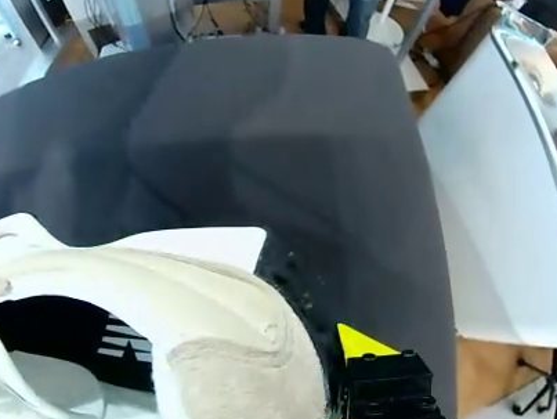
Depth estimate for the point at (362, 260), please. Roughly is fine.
478 mm.
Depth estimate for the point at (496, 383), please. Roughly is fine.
1052 mm.
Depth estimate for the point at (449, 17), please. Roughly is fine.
1521 mm.
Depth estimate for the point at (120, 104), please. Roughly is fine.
546 mm.
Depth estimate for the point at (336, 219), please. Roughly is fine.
497 mm.
